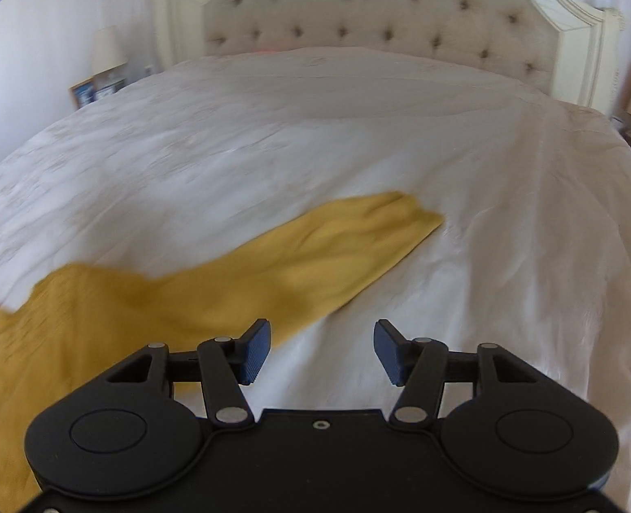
camera-to-tufted beige headboard at <381, 25> distance: 75 centimetres
point <306, 299> z distance from camera: 23 centimetres
depth order point <555, 260> vs point <341, 117> - farther: Point <341, 117>
line length the tufted beige headboard at <381, 25> to point <341, 117>: 66 centimetres
point <306, 58> camera depth: 64 centimetres
point <90, 116> camera distance: 60 centimetres
Euclidean distance point <90, 116> to point <306, 58>: 61 centimetres
